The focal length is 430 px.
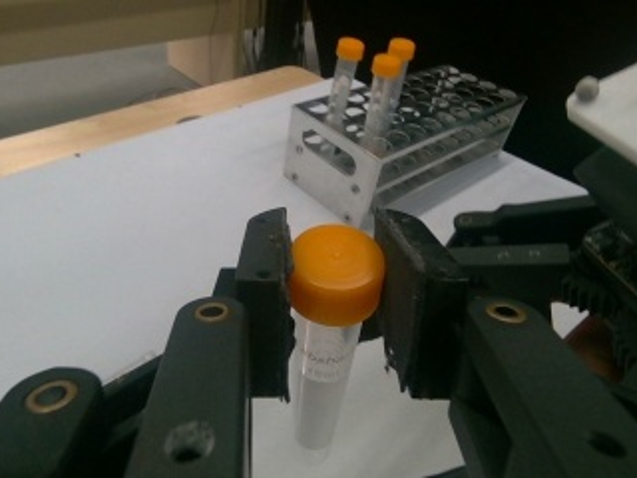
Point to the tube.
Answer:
(325, 367)

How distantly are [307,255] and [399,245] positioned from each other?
21 millimetres

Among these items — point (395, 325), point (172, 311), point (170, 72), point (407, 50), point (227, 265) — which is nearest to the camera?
point (395, 325)

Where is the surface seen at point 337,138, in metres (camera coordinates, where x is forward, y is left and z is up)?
(0.353, -0.015, 0.082)

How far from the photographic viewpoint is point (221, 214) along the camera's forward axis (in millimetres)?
366

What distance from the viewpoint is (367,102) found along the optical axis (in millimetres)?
404

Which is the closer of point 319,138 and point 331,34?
point 319,138

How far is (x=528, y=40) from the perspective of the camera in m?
0.973

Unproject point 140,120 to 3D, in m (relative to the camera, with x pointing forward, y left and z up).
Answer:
(0.501, 0.213, 0.142)

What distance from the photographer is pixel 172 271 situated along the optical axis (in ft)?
1.017

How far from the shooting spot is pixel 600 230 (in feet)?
0.506

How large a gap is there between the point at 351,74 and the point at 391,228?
0.994 ft

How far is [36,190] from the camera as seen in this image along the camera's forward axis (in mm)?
351

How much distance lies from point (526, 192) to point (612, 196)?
0.362 m

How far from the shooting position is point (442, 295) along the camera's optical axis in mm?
79

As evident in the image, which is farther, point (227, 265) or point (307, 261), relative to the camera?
point (227, 265)

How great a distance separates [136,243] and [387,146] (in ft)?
0.690

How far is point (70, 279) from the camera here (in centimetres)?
28.8
